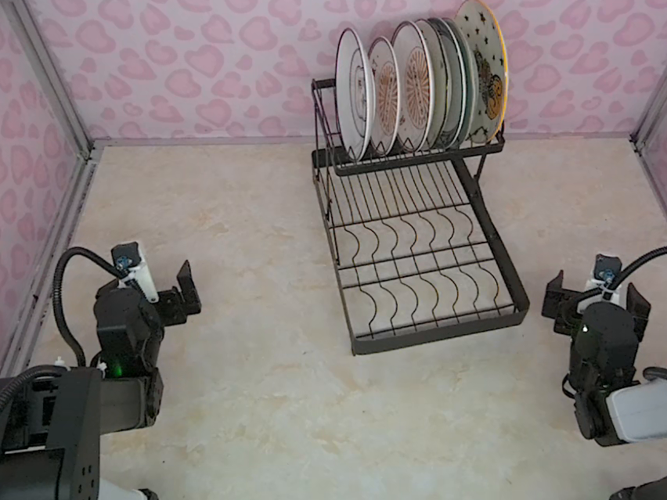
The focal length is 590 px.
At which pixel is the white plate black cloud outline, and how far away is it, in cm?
(349, 101), 94.7 cm
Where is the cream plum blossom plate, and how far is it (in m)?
(437, 129), 0.837 m
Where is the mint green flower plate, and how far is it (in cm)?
(458, 125), 84.1 cm
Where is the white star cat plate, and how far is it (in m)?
(492, 91), 0.868 m
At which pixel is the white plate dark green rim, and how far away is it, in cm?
(456, 124), 84.0 cm
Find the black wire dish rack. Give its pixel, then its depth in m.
(422, 253), 1.030 m
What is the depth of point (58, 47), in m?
1.084
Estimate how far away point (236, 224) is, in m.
1.099
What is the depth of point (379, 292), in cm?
98.7
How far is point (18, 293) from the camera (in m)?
1.042
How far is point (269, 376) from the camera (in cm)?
91.1
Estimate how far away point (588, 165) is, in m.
1.191
